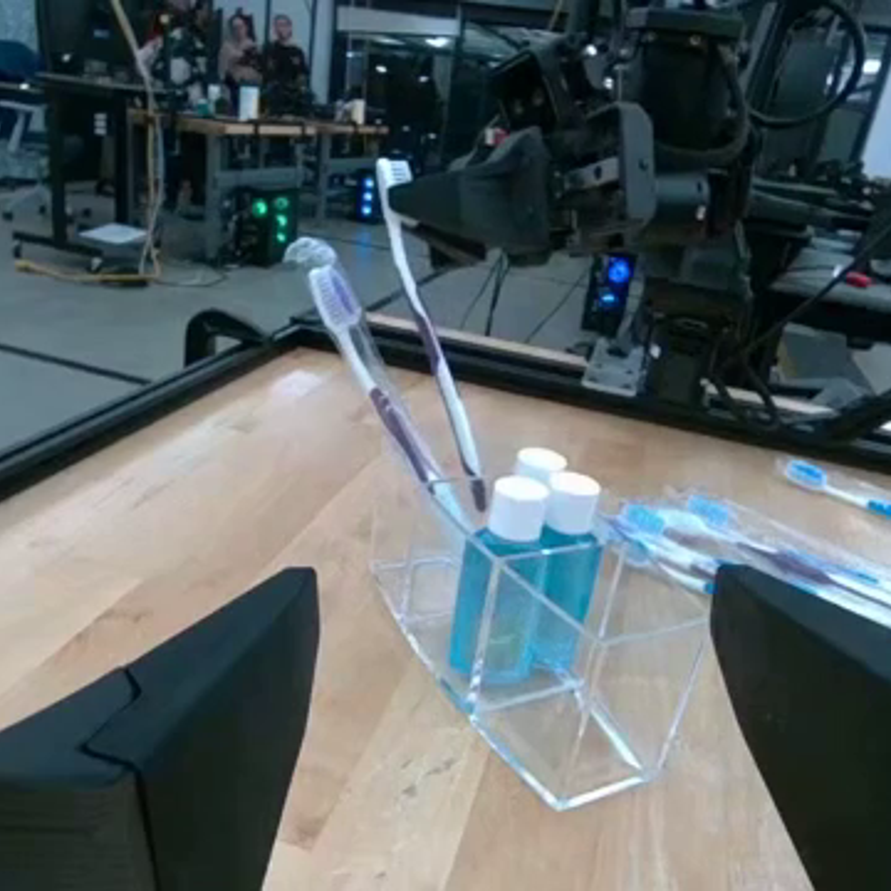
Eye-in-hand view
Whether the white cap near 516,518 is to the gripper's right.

Yep.

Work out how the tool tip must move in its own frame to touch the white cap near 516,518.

Right 2.1 cm / down 8.1 cm / forward 20.2 cm.

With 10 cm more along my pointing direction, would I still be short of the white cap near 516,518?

Yep.

